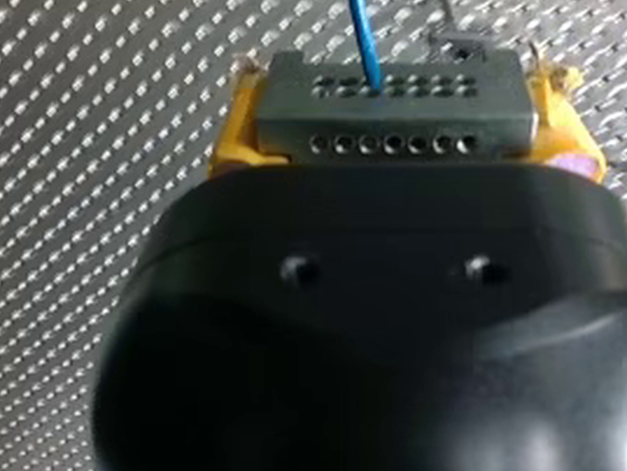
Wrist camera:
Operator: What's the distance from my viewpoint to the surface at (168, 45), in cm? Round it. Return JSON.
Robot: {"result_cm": 44}
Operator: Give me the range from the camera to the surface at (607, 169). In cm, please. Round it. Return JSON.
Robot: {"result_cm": 47}
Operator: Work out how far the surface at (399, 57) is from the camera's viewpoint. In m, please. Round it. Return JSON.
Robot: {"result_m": 0.43}
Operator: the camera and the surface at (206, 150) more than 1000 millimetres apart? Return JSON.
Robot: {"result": false}
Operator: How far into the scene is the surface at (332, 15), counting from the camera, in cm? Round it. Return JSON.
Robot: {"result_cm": 42}
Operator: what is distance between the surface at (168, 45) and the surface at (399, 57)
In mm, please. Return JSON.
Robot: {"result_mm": 143}
